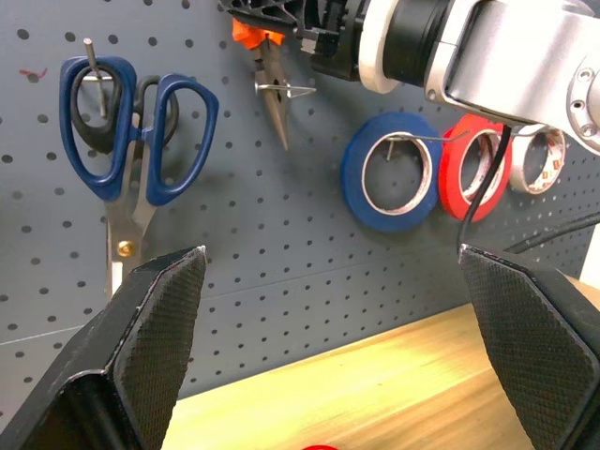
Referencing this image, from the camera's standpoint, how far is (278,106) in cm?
28.3

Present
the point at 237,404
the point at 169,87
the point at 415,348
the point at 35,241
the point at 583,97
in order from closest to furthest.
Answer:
the point at 583,97, the point at 169,87, the point at 35,241, the point at 237,404, the point at 415,348

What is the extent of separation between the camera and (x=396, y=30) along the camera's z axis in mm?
185

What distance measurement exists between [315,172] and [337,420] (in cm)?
22.6

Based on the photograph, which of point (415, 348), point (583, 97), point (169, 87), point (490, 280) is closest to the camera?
point (490, 280)

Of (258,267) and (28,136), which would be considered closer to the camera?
(28,136)

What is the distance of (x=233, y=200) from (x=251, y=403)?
19.1 centimetres

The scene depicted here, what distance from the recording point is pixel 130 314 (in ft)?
0.222

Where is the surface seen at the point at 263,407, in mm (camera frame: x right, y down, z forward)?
(-33, 168, 340)

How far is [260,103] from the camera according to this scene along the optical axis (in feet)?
0.960

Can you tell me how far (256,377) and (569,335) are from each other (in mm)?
349

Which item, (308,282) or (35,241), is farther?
(308,282)

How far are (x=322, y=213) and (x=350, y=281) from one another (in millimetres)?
96

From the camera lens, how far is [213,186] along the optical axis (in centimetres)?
30.1

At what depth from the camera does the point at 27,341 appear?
28.7 cm

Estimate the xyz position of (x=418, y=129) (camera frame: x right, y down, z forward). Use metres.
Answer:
(0.115, -0.093, 0.353)

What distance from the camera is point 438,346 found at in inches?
16.29

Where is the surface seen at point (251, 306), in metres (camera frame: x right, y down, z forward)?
(-0.047, 0.079, 0.364)

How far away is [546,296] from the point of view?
0.236 ft

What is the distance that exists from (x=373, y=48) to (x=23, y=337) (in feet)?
1.069

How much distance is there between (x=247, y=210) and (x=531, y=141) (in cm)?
36.0

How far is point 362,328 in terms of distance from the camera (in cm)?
44.6
